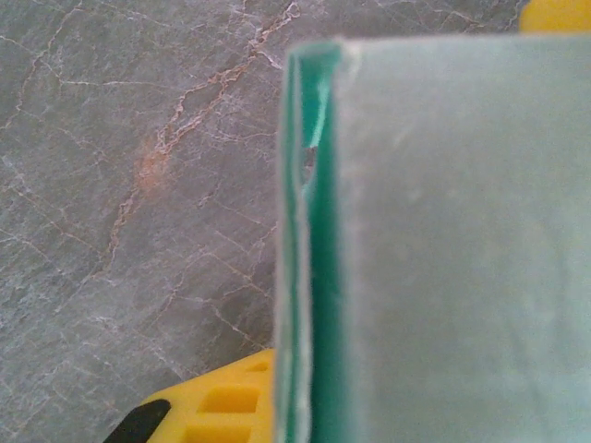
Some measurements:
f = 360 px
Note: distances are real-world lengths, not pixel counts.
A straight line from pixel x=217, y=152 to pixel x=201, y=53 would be 0.040 metres long.
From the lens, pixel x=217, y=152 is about 0.128 metres away.
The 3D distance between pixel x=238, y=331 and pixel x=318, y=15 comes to 0.126 metres.
